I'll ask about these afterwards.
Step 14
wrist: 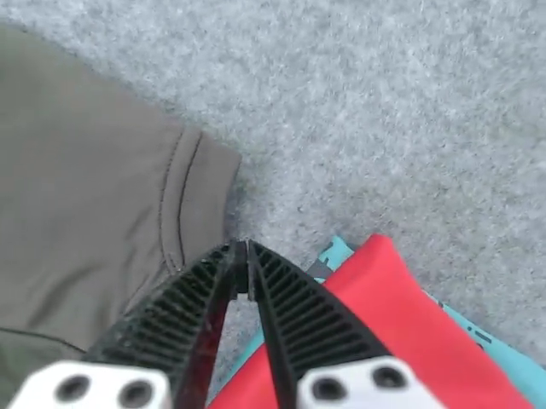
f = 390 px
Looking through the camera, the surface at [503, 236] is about 218 mm away.
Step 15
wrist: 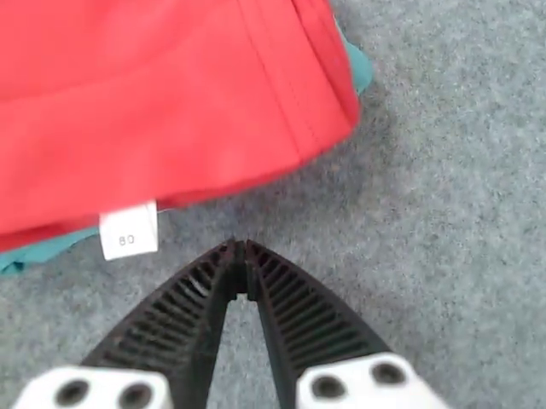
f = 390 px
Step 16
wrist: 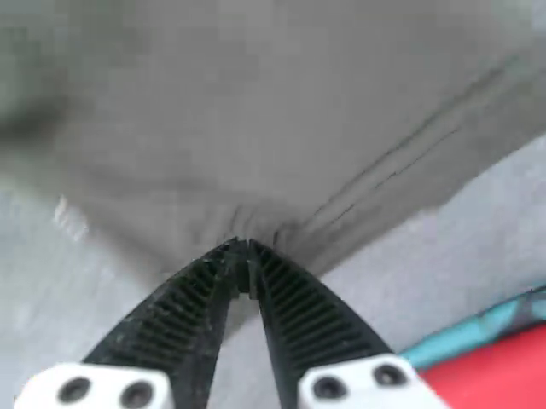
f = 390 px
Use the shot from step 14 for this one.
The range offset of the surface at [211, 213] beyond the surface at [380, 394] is 117 mm.
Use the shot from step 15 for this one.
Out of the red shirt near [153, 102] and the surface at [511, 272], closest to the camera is the red shirt near [153, 102].
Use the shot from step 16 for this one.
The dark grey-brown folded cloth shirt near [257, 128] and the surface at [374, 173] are 50 mm apart.
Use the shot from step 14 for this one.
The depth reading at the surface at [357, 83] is 187 mm.
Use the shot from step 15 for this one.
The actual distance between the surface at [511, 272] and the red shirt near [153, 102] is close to 167 mm.
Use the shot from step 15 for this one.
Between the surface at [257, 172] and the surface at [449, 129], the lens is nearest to the surface at [257, 172].
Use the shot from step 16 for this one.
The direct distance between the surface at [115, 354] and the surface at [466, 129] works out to 139 mm.
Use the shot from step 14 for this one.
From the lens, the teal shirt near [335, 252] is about 190 mm away.
